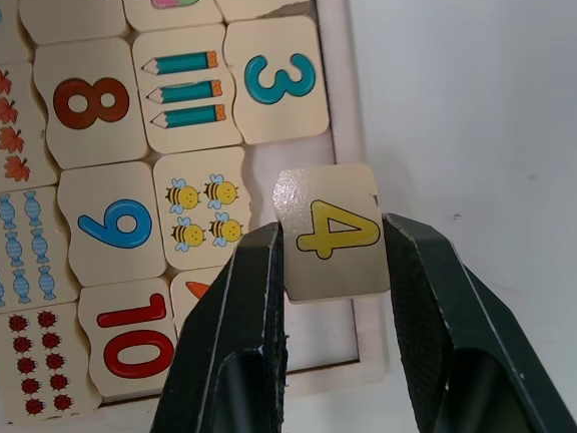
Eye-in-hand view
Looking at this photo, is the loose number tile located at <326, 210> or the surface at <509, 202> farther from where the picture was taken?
Probably the surface at <509, 202>.
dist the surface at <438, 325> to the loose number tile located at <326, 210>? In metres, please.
Roughly 0.044 m in a straight line.
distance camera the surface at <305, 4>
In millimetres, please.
The surface at <305, 4> sits about 114 mm away.
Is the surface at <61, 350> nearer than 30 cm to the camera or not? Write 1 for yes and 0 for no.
1
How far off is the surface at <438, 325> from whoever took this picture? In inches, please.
About 2.6 in from the camera.
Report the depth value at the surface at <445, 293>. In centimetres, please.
I'd estimate 6.8 cm.
